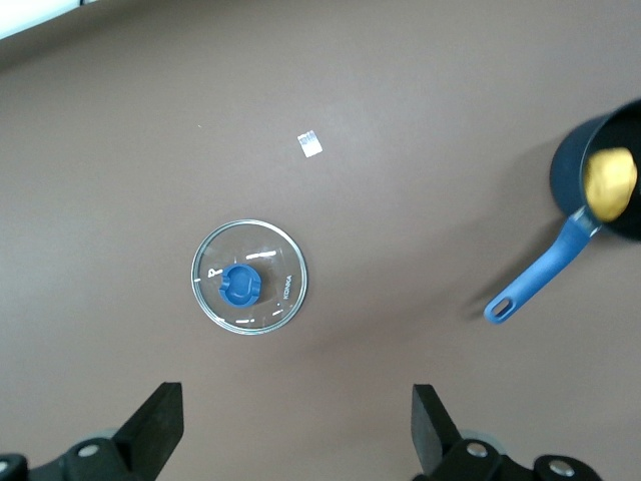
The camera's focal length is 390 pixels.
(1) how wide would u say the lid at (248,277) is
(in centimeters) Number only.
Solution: 17.2
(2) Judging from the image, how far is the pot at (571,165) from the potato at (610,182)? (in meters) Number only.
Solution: 0.067
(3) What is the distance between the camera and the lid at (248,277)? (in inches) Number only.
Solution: 20.3
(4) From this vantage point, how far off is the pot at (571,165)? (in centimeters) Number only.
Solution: 47.2
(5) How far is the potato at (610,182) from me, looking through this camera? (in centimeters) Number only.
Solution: 49.0
